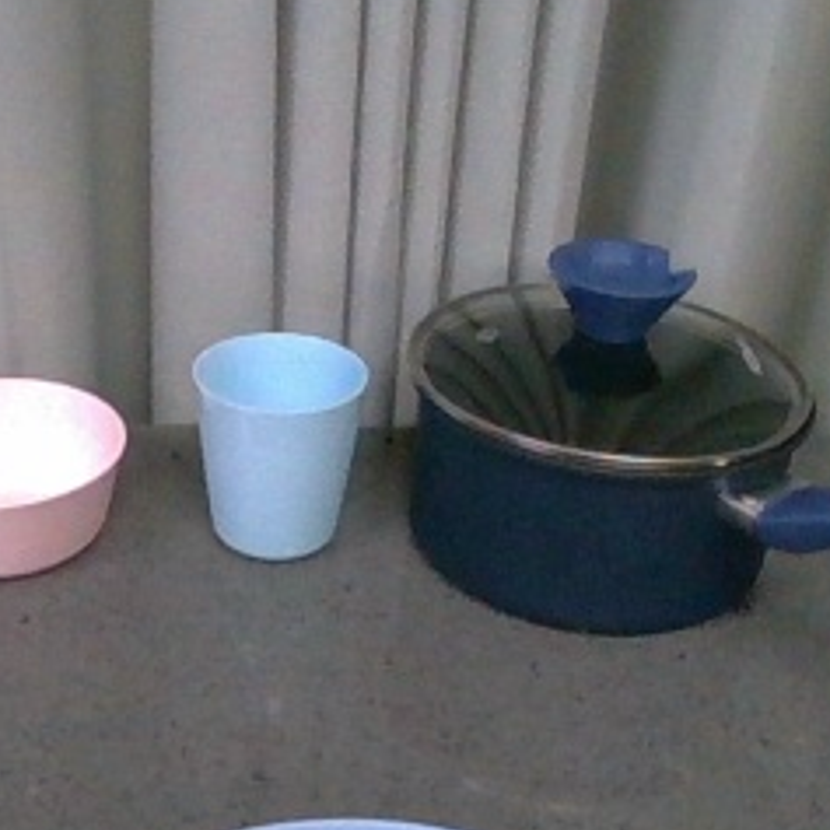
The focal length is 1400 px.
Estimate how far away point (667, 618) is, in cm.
57.3
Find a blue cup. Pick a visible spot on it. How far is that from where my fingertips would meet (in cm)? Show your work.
Where the fingertips would meet: at (320, 792), depth ≈ 10.0 cm
Blue cup: at (299, 478), depth ≈ 59.7 cm
Forward = object depth - fingertip depth = 59.7 - 10.0 = 49.7 cm
Right of the fingertips ≈ 3.0 cm
Down from the fingertips ≈ -2.3 cm
Straight-line distance = √(forward² + right² + down²) = √(49.7² + 3.0² + (-2.3)²) = 49.8 cm
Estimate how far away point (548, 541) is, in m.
0.559
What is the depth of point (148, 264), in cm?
71.5
